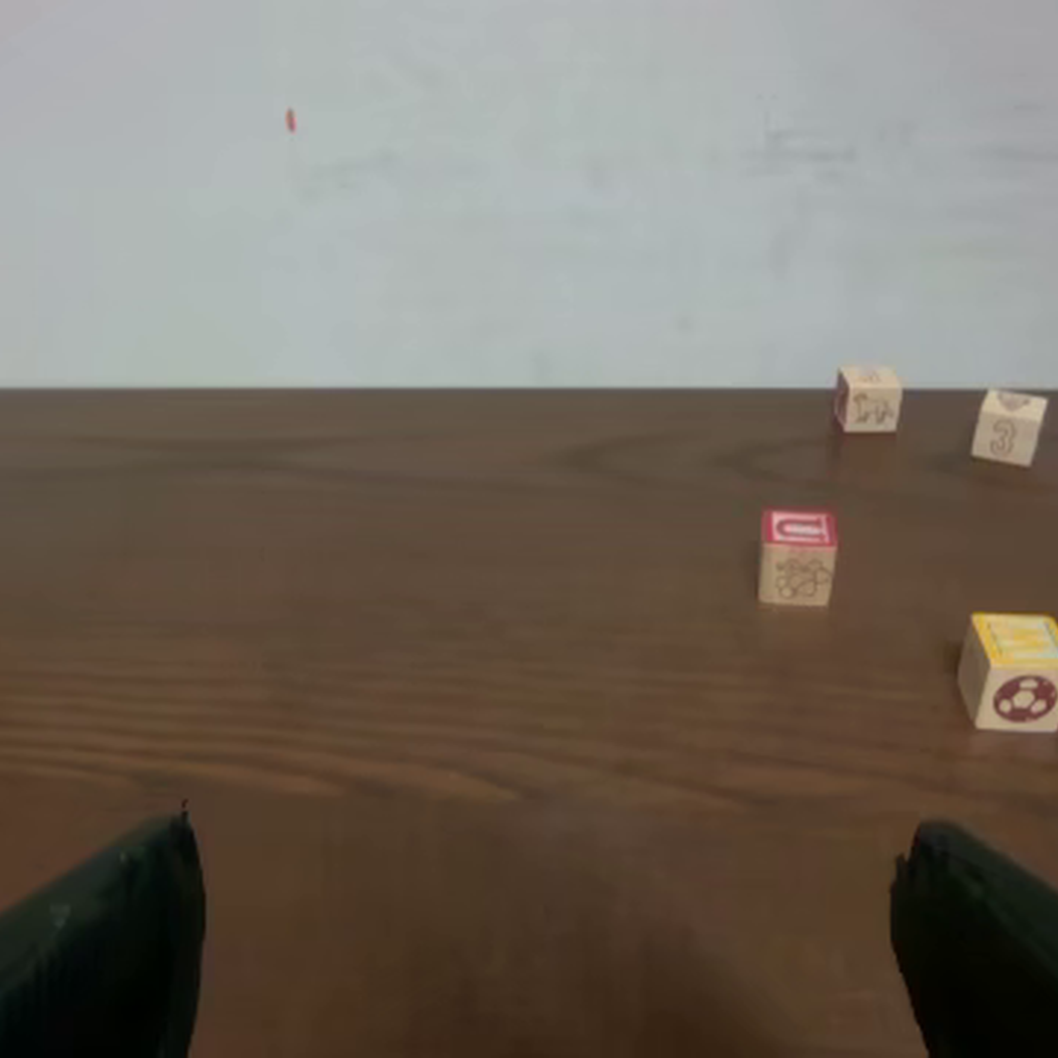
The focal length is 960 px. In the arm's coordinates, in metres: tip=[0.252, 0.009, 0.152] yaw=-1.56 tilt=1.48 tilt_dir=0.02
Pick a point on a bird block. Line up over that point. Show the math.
Bird block: pixel (1018, 674)
Where the gripper would land: below the picture
Error right in the picture ≈ 0.155 m
Error up in the picture ≈ 0.189 m
Picture right, in the arm's axes = (cos(yaw), sin(yaw)) = (cos(-1.56), sin(-1.56)) = (0.011, -1.000)
Picture up, in the arm's axes = (-sin(yaw), cos(yaw)) = (1.000, 0.011)
Move = error right × picture right + error up × picture up = 0.155 × (0.011, -1.000) + 0.189 × (1.000, 0.011) = (0.191, -0.153) m
Goal = tip + move = (0.252, 0.009) + (0.191, -0.153) = (0.443, -0.144) m
Distance to move = √(0.191² + (-0.153)²) = 0.245 m
Lined up to begin with (within 0.02 m)? 0.245 ≥ 0.02, so no
